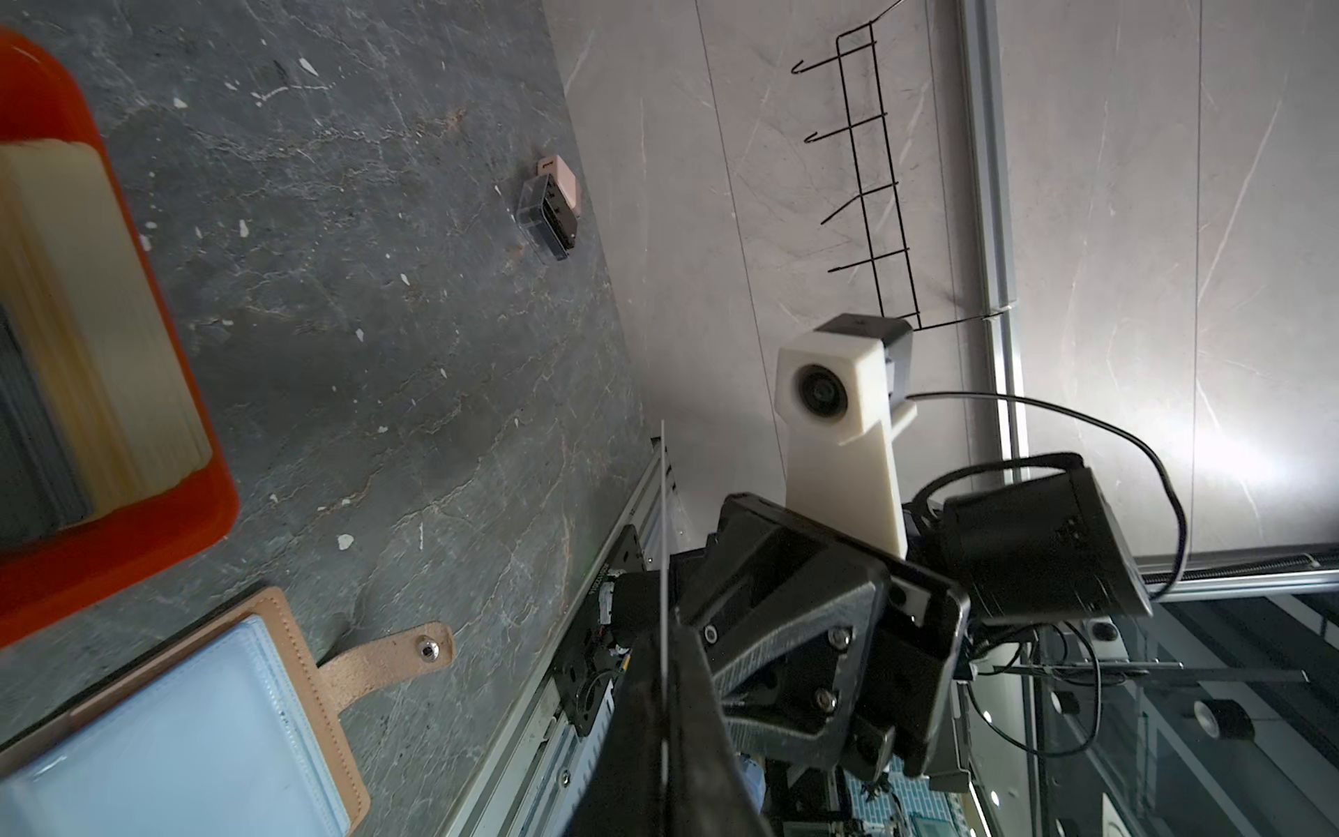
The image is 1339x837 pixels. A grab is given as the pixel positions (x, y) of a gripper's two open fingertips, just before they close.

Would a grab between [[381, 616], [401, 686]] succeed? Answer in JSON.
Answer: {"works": true}

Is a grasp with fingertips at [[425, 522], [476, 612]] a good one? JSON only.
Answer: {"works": false, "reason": "misses"}

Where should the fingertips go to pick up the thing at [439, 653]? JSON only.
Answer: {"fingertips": [[364, 617], [399, 701]]}

